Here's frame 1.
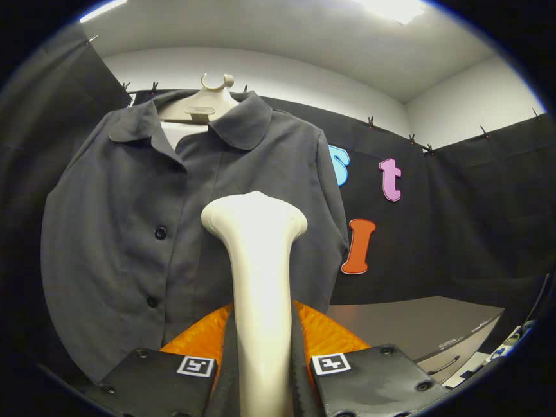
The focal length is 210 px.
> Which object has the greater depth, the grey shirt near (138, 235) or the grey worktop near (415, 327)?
the grey worktop
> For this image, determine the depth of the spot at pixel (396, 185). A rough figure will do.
1098 millimetres
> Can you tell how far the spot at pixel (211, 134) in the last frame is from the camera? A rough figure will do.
261 millimetres
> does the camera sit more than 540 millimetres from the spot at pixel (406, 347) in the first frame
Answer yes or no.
no
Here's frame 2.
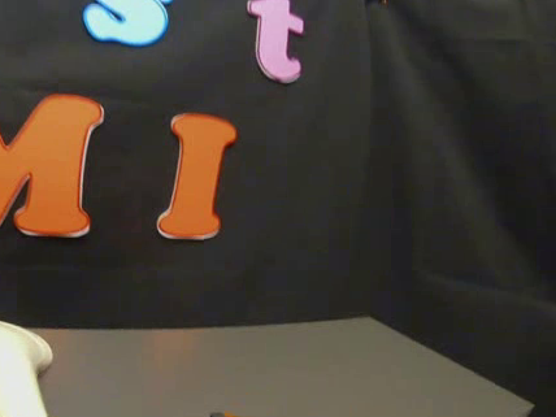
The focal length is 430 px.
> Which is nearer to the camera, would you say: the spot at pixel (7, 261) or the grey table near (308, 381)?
the grey table near (308, 381)
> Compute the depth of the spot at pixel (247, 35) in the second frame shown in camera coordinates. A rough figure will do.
982 millimetres
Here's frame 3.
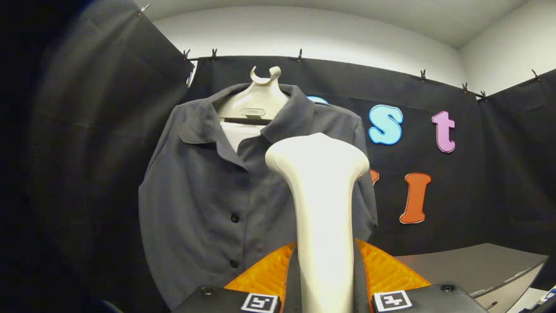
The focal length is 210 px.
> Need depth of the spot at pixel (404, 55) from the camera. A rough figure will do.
1605 millimetres
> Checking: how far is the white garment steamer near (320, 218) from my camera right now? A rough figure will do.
118 millimetres
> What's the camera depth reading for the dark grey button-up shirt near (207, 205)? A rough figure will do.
342 millimetres
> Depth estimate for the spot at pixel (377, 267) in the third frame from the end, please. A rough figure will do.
1002 millimetres
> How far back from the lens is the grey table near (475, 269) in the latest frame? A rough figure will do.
265 millimetres
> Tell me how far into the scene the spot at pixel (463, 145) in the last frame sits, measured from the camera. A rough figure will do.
872 millimetres
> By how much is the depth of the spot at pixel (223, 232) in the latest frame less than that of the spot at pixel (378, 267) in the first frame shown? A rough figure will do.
678 millimetres
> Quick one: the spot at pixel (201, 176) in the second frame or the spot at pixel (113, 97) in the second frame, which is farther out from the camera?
the spot at pixel (201, 176) in the second frame
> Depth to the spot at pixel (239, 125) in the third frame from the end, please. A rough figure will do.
266 millimetres
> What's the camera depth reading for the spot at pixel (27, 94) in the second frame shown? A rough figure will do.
702 millimetres
